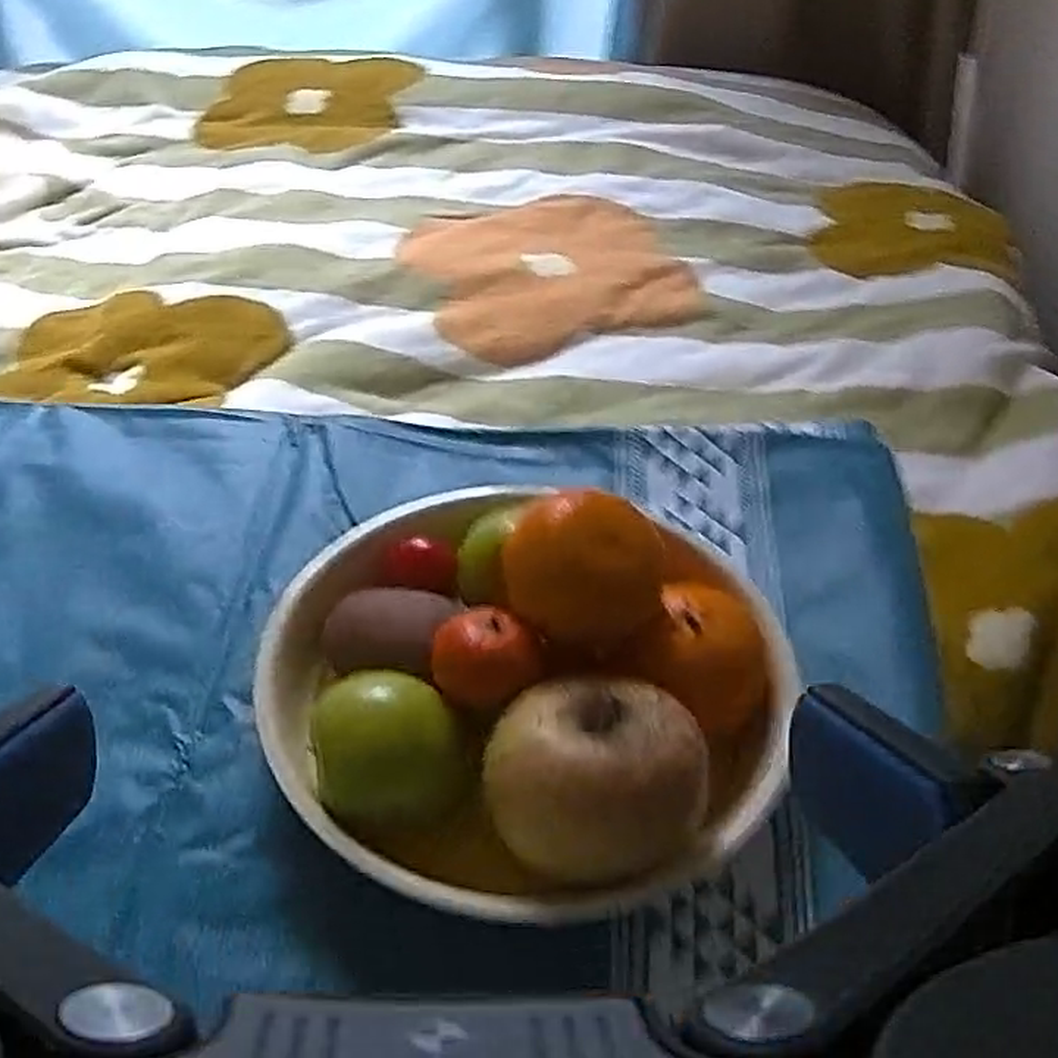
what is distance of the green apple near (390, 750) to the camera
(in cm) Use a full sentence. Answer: The camera sees the green apple near (390, 750) at a depth of 35.0 centimetres.
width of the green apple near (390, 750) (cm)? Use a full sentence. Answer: The real width of the green apple near (390, 750) is roughly 4.9 centimetres.
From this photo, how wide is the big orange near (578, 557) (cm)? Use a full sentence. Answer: Measured across, the big orange near (578, 557) comes to 5.6 centimetres.
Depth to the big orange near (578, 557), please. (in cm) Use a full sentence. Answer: Looking through the camera, the big orange near (578, 557) is about 37.1 centimetres away.
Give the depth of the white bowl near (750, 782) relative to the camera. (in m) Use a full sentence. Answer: Along the camera's viewing axis, the white bowl near (750, 782) is 0.362 metres out.
